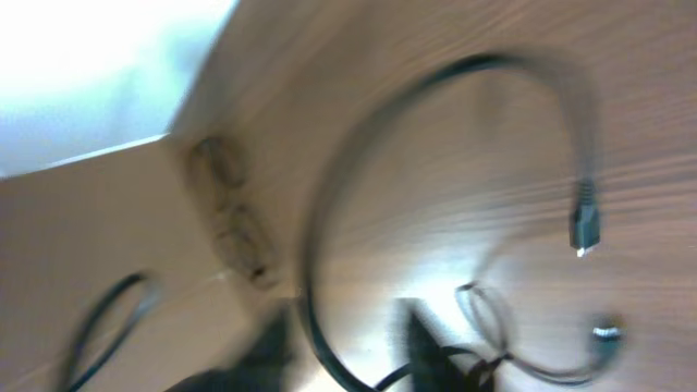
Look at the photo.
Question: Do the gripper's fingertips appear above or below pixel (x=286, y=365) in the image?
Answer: above

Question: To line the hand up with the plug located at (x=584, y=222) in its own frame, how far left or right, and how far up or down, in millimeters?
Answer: right: 200; down: 73

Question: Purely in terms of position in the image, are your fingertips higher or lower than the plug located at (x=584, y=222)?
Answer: lower

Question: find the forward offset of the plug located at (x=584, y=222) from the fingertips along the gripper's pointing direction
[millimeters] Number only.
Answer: 189

